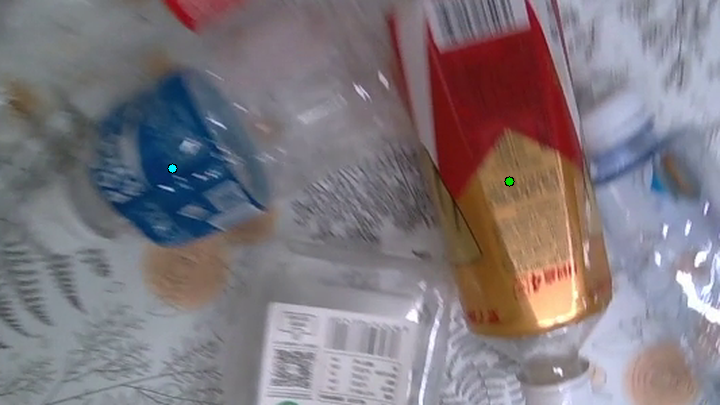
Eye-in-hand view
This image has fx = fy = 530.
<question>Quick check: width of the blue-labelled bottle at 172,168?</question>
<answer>6.4 centimeters.</answer>
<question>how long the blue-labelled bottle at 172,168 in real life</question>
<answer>18.3 centimeters.</answer>
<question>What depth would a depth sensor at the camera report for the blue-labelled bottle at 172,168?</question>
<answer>19.5 centimeters.</answer>
